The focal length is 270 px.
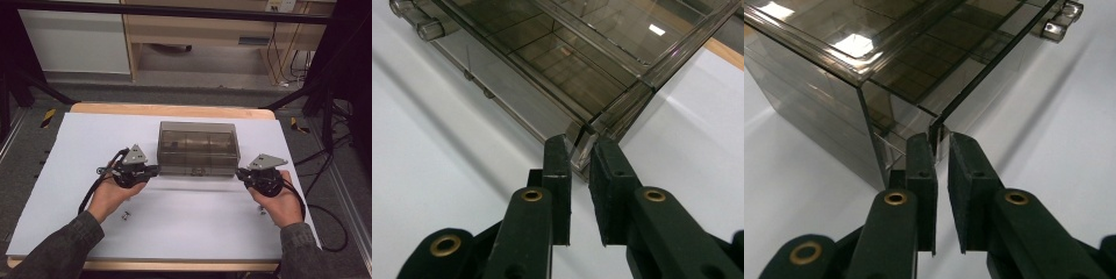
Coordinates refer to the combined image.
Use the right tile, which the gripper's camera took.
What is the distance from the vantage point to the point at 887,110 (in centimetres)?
10.2

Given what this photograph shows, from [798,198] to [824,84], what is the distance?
115mm

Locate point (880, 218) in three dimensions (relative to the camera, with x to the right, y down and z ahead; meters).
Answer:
(-0.012, 0.018, 0.062)

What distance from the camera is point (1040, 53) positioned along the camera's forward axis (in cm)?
27.8

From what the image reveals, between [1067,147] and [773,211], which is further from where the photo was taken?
[1067,147]

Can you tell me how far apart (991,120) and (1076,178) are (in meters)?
0.074

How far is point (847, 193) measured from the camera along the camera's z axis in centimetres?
18.5

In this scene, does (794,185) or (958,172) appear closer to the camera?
(958,172)

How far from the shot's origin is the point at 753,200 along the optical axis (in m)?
0.180

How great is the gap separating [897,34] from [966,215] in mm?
78

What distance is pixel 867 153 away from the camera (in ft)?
0.438

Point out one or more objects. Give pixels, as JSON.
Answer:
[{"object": "small latch", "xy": [1059, 24]}]

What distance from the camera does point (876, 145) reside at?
11.6cm

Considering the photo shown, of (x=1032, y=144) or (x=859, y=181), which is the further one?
(x=1032, y=144)

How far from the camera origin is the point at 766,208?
0.177 meters

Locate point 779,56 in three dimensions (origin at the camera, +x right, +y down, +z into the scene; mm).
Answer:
(-73, -40, 127)

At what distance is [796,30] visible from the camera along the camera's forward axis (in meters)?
0.120

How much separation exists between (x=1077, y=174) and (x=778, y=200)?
0.211 meters
